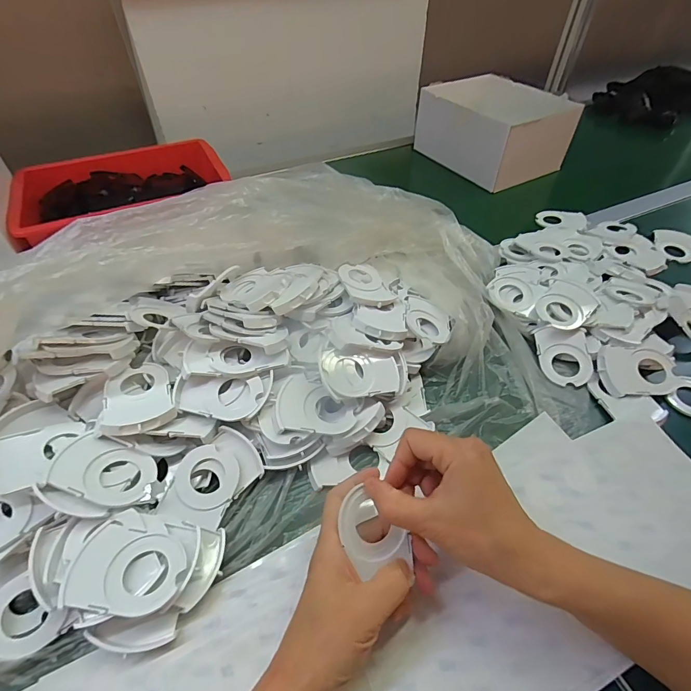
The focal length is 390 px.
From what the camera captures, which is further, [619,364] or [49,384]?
[619,364]

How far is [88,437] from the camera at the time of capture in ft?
1.112

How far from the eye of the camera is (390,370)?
15.46 inches

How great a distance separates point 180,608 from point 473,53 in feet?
4.405

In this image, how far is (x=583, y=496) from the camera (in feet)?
1.140

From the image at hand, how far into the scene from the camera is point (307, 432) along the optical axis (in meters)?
0.355

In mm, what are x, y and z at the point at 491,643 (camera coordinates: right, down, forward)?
(103, 211, 277)

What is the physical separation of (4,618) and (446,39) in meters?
1.407

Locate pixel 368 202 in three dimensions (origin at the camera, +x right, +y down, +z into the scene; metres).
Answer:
(0.027, -0.170, 0.464)

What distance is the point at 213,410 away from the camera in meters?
0.361

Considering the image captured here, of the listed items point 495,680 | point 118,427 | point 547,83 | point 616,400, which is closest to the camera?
point 495,680

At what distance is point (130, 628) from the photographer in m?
0.278

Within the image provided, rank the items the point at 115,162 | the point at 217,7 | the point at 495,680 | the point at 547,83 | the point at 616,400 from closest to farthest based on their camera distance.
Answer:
the point at 495,680 → the point at 616,400 → the point at 115,162 → the point at 217,7 → the point at 547,83

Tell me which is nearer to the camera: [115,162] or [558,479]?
[558,479]

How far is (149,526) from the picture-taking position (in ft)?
1.005

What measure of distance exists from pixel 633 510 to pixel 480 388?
0.535 ft

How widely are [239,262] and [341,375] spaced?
0.220m

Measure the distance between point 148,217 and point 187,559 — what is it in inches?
10.48

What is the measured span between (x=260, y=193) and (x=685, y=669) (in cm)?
46.0

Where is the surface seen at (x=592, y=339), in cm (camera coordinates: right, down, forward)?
(28.7, -0.7, 45.5)

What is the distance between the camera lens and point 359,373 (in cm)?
38.7

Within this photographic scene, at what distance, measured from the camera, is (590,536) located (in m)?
0.328

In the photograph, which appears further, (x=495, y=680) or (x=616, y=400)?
(x=616, y=400)
